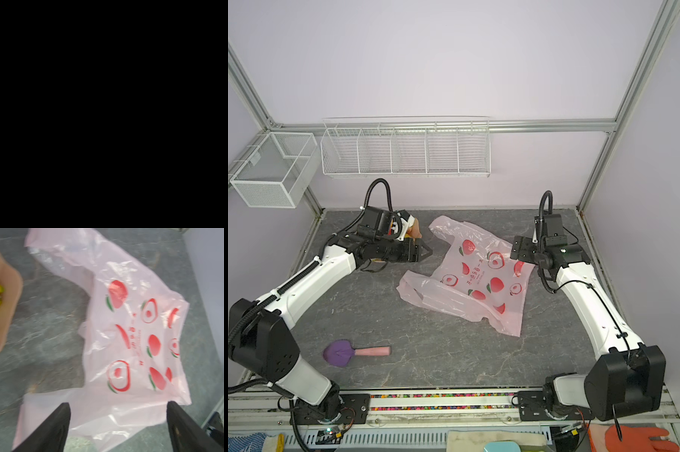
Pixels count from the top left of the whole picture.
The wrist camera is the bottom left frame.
**Sideways and up-down adjustment to point the claw at the peach bowl seen at (8, 306)?**
Needs 152 millimeters to the left and 45 millimeters up to point at the peach bowl seen at (8, 306).

**Distance from the jaw tips to the peach bowl seen at (8, 306) along the approach axis?**
Something like 123 millimeters.

